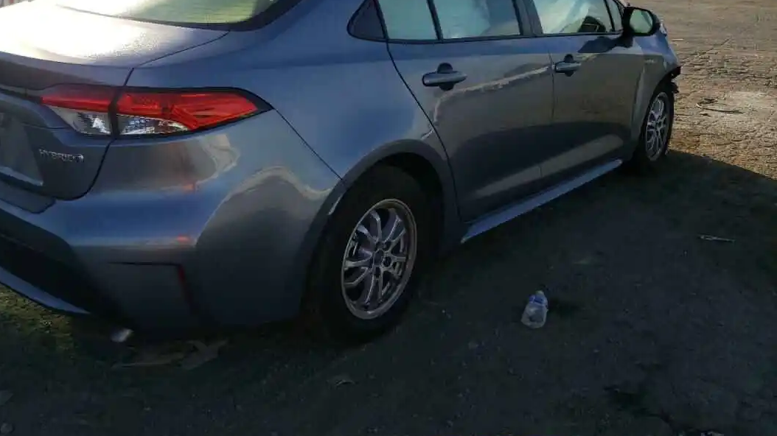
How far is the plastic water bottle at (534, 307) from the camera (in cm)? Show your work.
Endpoints: (542, 290), (530, 328)
Actual span ≈ 16.9 cm
Span in pixels = √((542 − 530)² + (328 − 290)²) = 40 px
Focal length ≈ 780 px
Distance from the camera = focal length × actual span ÷ span in pixels = 780 × 16.9 ÷ 40 = 329.5 cm
